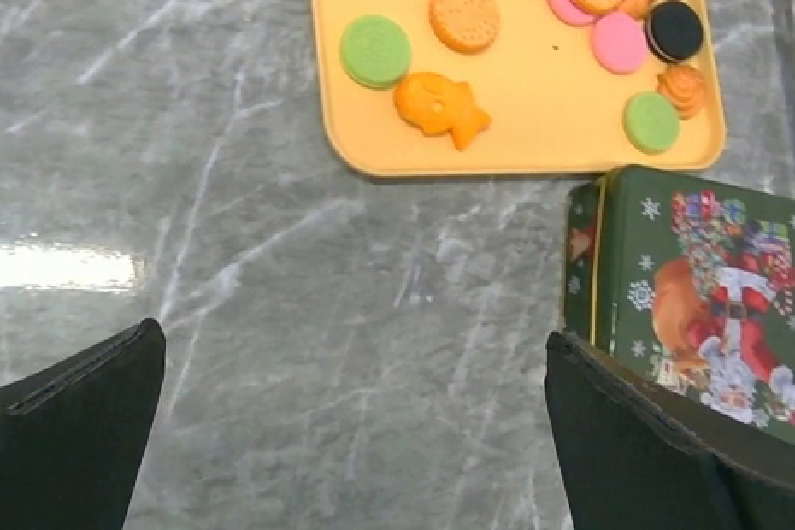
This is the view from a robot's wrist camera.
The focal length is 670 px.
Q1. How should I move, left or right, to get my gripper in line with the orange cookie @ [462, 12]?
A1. right

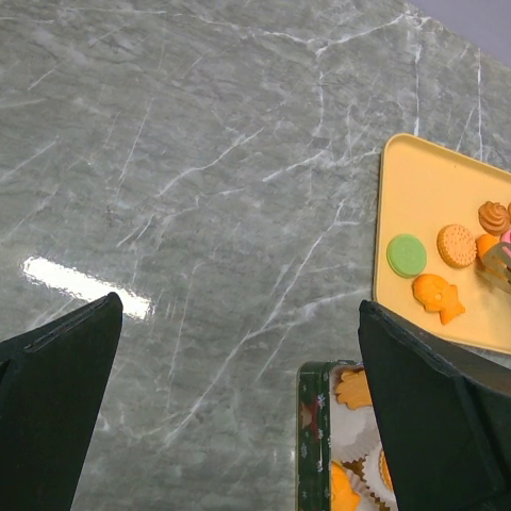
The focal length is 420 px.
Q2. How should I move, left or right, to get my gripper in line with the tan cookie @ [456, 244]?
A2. right

